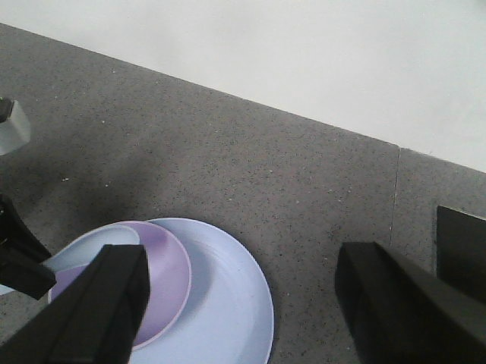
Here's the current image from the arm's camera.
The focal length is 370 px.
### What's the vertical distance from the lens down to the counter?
42 centimeters

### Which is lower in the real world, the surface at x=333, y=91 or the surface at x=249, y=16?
the surface at x=333, y=91

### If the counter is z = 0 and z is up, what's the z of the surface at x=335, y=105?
4 centimeters

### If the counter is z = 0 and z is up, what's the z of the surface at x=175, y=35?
8 centimeters

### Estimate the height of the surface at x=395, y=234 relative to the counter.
0 centimeters

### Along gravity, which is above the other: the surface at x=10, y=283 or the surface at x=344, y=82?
the surface at x=10, y=283

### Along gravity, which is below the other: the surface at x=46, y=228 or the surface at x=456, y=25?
the surface at x=46, y=228

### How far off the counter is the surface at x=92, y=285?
33 centimeters

